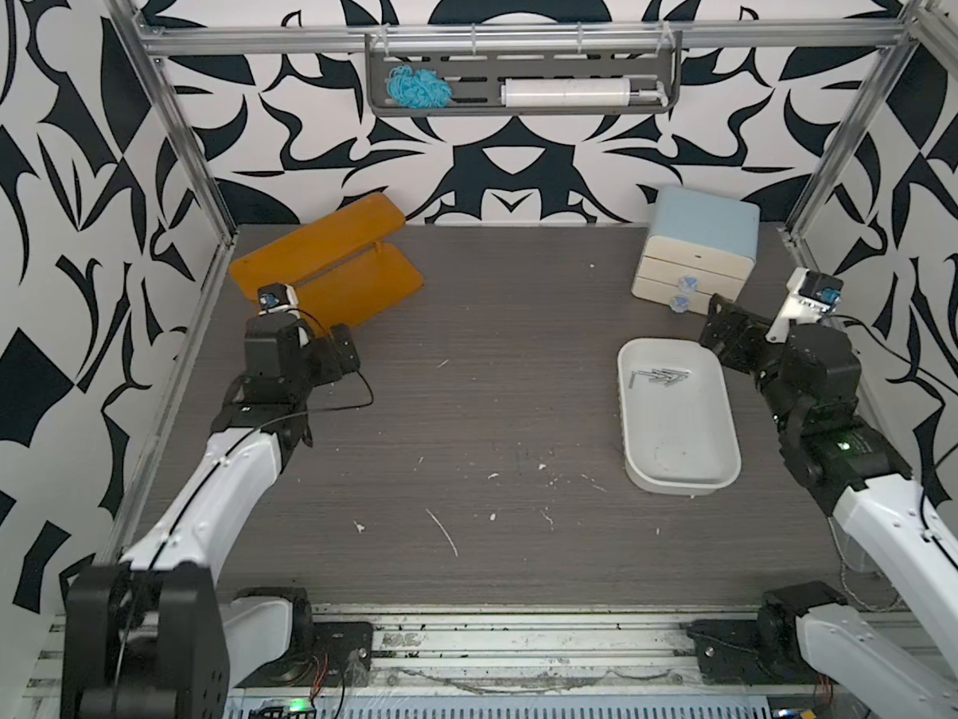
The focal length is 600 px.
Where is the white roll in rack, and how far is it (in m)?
(514, 92), 0.917 m
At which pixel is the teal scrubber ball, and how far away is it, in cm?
(408, 84), 92.1 cm
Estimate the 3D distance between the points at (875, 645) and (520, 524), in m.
0.427
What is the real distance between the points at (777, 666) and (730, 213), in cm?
66.2
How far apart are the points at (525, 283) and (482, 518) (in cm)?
44.6
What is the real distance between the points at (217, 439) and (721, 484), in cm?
64.3
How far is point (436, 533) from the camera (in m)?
0.851
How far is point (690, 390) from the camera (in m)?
0.988
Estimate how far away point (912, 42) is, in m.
0.930
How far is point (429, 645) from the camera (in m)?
0.761
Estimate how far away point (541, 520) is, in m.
0.862
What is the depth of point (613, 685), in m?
0.734
